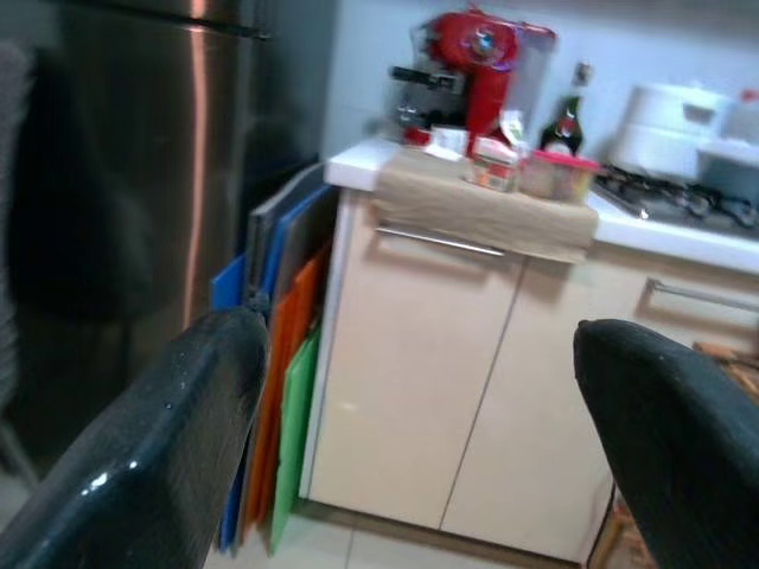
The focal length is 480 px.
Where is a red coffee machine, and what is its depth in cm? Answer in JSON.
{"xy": [472, 46], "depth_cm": 94.0}
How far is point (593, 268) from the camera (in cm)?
75.1
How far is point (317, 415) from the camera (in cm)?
93.0
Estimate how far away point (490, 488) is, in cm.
94.3
